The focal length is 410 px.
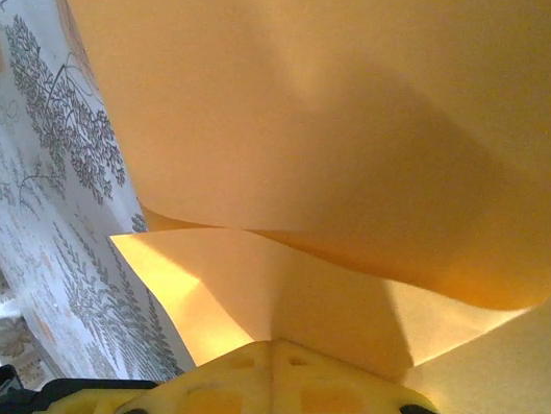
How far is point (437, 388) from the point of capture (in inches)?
2.42

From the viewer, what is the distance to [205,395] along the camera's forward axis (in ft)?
0.231

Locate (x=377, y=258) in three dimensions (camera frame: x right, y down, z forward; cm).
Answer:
(1.5, 0.8, 6.1)

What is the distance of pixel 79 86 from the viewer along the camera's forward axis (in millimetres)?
118

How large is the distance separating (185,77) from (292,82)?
2.6cm

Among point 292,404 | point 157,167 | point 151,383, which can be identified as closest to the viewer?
point 292,404

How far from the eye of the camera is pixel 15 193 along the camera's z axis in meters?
0.255

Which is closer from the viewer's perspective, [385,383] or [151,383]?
[385,383]

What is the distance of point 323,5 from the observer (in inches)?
2.05

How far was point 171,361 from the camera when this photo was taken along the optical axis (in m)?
0.154

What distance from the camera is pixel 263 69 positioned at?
0.206ft

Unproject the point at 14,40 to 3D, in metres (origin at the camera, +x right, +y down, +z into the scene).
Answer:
(-0.095, -0.061, 0.145)

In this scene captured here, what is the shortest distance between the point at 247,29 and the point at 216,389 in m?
0.060

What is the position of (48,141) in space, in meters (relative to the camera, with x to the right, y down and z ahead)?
(-0.091, -0.026, 0.161)

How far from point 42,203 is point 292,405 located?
0.195 meters

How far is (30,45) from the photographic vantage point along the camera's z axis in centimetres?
13.5

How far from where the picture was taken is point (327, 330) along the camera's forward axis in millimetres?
75

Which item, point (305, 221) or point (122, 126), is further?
point (122, 126)

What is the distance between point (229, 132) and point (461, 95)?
0.041 m

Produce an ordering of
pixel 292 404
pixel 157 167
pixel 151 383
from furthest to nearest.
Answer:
pixel 151 383 > pixel 157 167 > pixel 292 404

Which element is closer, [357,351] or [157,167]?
[357,351]

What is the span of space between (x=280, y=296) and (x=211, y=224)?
0.022 meters
